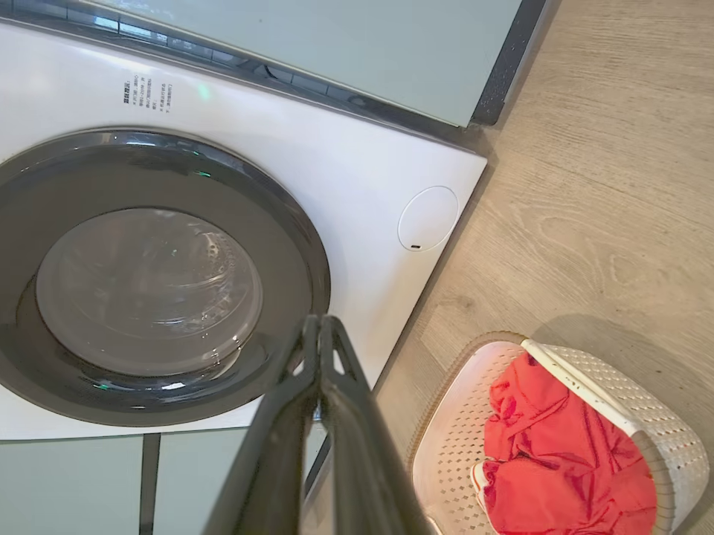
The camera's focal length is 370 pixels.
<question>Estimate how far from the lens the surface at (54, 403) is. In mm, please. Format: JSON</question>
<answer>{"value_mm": 490}</answer>
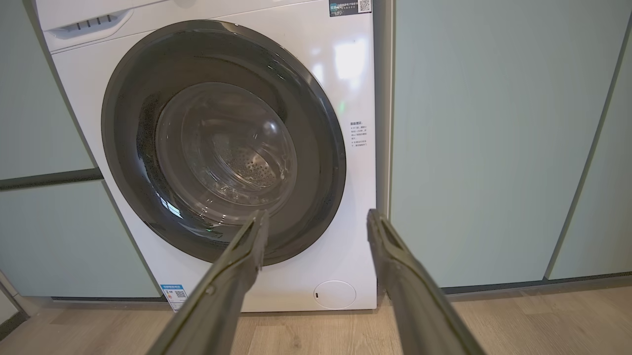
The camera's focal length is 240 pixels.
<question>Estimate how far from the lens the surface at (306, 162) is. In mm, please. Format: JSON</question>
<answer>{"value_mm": 479}</answer>
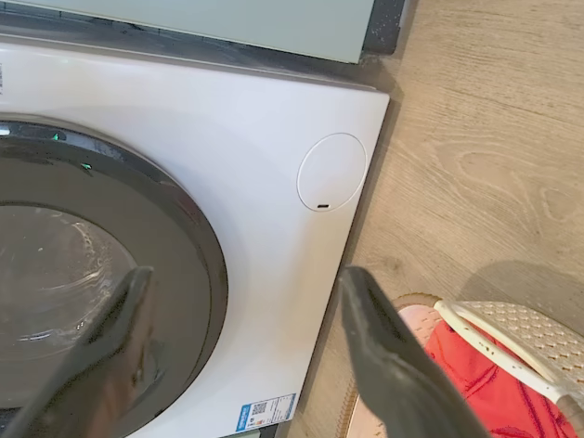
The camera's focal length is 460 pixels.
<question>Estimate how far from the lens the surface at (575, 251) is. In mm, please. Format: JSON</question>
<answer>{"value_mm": 455}</answer>
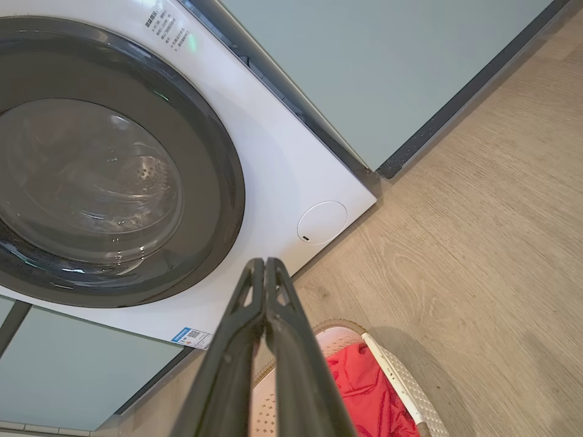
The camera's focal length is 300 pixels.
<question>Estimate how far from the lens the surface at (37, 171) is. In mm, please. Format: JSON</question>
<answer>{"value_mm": 424}</answer>
